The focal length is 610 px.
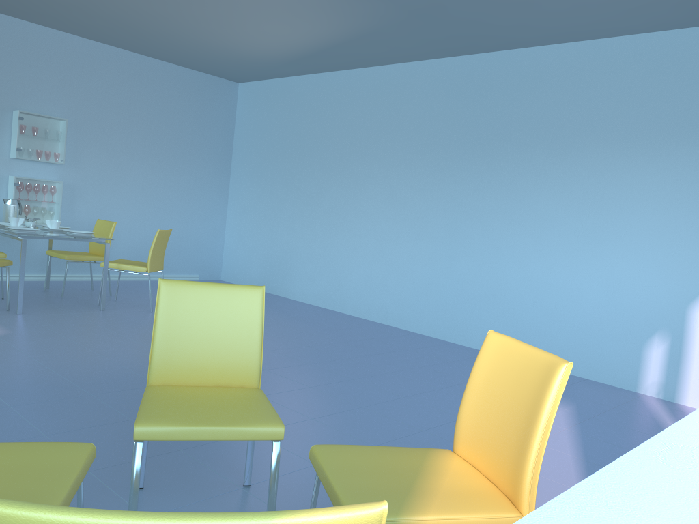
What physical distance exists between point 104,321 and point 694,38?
464cm

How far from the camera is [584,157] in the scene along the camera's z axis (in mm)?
4501

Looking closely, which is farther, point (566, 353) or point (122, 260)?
point (122, 260)

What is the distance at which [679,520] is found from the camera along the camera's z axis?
548 mm

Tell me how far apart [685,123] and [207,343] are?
3654 millimetres

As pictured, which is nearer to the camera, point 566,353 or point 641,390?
point 641,390

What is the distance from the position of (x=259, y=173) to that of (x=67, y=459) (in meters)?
6.14

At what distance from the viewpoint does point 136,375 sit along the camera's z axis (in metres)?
3.24

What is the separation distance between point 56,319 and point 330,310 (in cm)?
267

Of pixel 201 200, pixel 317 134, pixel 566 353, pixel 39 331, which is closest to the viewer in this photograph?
pixel 39 331

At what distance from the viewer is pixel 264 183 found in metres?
7.15

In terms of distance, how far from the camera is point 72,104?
6.17 m

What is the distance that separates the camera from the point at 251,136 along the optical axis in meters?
7.37

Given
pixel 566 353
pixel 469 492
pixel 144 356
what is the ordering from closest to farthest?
1. pixel 469 492
2. pixel 144 356
3. pixel 566 353

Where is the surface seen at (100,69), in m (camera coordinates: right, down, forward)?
(-2.61, -2.01, 6.33)

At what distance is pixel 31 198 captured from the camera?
585 cm

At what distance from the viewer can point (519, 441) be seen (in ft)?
4.39

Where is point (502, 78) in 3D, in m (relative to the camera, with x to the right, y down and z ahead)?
(1.28, -1.54, 5.07)

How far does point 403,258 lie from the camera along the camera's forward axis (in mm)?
5576

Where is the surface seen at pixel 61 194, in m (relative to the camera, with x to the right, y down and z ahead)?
(-2.88, -0.68, 6.04)

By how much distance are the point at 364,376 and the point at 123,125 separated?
4406mm

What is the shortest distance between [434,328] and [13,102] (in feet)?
14.8

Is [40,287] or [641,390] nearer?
[641,390]
